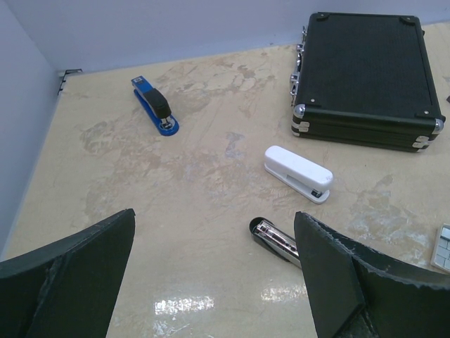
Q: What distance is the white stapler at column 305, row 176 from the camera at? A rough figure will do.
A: 36 cm
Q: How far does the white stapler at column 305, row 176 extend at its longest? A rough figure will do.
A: 10 cm
